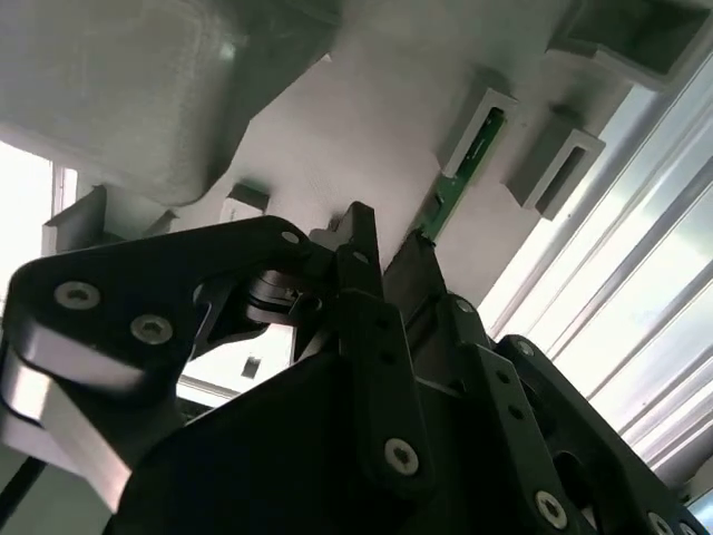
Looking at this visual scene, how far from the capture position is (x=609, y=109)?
0.584 feet

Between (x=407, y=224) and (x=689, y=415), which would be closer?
(x=407, y=224)

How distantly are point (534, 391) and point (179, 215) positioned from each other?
0.572 feet

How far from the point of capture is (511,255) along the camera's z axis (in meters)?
0.215

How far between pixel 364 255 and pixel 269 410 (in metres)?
0.059

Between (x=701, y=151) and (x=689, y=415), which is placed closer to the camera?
(x=701, y=151)

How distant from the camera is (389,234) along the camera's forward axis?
0.211m

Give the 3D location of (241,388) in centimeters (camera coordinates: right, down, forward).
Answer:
(-7.3, 8.0, 28.4)

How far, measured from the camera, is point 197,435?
0.061 meters

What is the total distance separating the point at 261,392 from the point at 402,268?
8.4 centimetres

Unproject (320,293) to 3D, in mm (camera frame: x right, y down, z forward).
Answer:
(-9, 7, 110)

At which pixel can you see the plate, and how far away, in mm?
(368,124), 185 mm

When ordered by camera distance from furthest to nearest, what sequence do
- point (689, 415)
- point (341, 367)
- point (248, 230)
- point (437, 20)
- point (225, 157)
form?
point (689, 415)
point (437, 20)
point (248, 230)
point (341, 367)
point (225, 157)

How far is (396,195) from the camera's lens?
20.1cm

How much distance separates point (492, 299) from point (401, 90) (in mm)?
121

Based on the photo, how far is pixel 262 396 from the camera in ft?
0.235

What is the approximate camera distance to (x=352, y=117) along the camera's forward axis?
7.23 inches

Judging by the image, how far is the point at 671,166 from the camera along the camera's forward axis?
0.645 ft
